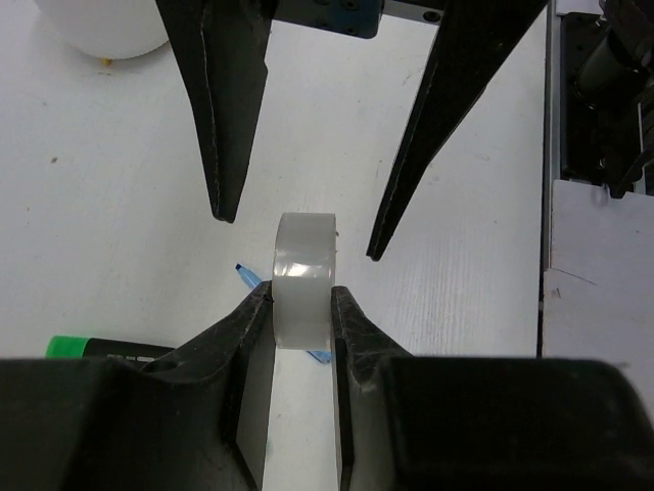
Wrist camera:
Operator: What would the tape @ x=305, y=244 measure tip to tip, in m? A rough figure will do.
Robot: 0.05m.
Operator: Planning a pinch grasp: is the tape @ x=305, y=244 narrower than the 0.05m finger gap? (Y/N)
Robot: Y.
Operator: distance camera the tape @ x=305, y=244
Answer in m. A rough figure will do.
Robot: 0.14m.
